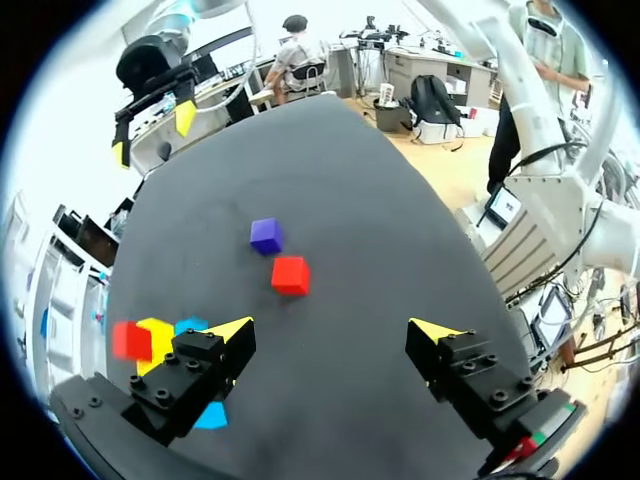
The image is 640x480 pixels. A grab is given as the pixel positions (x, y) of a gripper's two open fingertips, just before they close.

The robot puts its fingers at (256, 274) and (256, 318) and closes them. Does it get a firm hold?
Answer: No

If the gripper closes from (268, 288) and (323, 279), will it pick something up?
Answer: Yes

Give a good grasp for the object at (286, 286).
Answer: [[270, 259], [327, 297]]

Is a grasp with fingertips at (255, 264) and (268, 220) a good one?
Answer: Yes

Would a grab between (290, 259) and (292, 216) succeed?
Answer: No

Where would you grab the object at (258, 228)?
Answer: [[245, 250], [296, 235]]

